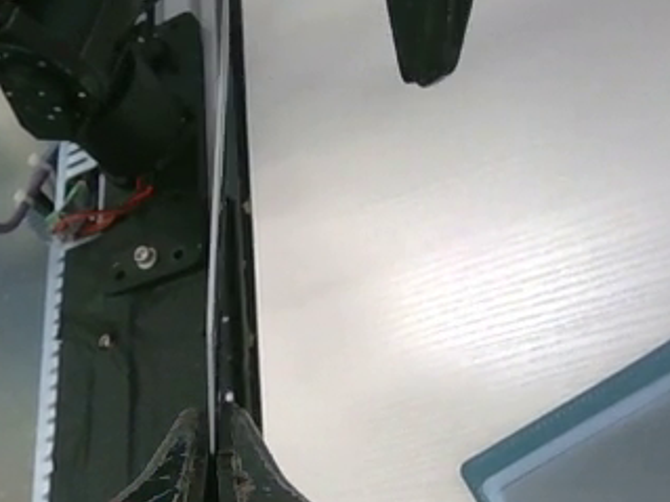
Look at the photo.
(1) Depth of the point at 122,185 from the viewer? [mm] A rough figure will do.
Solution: 497 mm
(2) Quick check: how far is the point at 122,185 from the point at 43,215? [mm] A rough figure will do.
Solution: 74 mm
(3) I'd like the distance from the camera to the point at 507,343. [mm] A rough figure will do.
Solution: 365 mm
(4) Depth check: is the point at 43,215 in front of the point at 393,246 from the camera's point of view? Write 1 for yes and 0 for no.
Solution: 0
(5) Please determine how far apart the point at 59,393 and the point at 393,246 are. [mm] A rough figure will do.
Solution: 207 mm
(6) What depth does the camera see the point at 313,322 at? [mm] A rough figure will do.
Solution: 412 mm
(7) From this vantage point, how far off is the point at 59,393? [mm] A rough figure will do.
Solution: 452 mm
